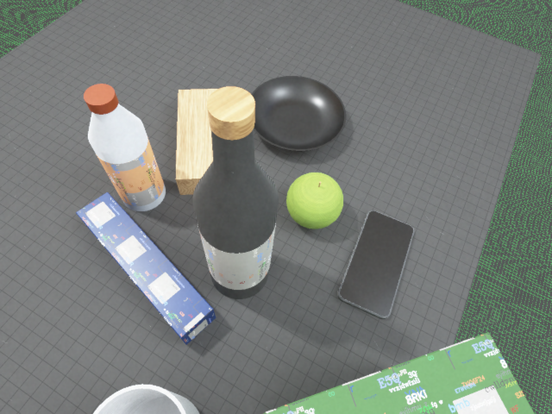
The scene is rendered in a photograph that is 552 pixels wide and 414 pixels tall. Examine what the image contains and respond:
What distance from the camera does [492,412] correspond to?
0.804ft

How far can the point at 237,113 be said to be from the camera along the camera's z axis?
23.4cm

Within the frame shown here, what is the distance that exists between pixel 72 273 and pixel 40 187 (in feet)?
0.483

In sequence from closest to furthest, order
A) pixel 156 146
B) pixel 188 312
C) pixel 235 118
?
1. pixel 235 118
2. pixel 188 312
3. pixel 156 146

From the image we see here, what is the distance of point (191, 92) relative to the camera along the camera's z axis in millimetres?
595

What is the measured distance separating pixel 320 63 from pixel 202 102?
0.253 meters

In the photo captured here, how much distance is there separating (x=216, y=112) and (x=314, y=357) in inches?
13.09

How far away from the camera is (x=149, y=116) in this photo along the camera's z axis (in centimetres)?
61.9

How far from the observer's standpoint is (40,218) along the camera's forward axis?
0.518 metres

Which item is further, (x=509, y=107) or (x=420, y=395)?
(x=509, y=107)

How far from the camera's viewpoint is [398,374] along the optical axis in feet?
0.829

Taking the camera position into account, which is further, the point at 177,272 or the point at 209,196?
the point at 177,272

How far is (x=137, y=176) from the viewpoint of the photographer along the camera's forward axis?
1.525ft

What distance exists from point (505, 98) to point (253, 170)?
61.6 centimetres

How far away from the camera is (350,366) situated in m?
0.450

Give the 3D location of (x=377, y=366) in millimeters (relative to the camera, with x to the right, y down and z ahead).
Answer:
(120, 189, 452)

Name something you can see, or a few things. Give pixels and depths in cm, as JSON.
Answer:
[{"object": "bottle", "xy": [123, 150], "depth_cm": 42.0}, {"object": "block", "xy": [192, 139], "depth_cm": 55.0}, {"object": "bowl", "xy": [297, 113], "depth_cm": 63.7}, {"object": "box", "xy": [147, 267], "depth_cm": 44.9}]

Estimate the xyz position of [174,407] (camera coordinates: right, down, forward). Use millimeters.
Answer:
(-110, 218, 414)
